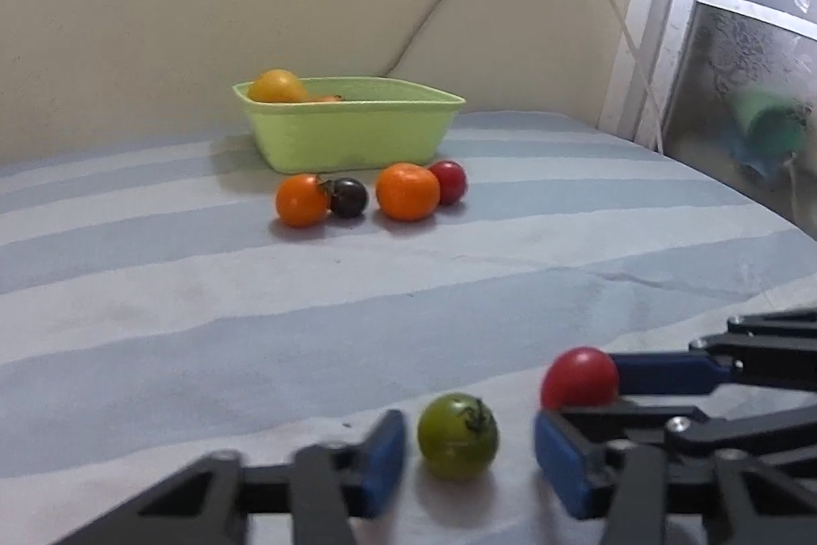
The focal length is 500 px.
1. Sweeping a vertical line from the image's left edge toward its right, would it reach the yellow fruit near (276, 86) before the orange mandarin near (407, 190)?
Yes
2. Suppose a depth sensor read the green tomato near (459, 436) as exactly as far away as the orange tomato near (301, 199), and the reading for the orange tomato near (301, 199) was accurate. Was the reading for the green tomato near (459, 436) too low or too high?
Too high
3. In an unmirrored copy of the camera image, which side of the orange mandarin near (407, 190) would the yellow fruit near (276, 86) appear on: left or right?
Left
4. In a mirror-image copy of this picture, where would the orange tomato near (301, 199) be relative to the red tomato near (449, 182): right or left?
Right
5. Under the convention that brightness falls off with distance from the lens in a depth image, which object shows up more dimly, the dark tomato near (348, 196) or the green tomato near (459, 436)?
The dark tomato
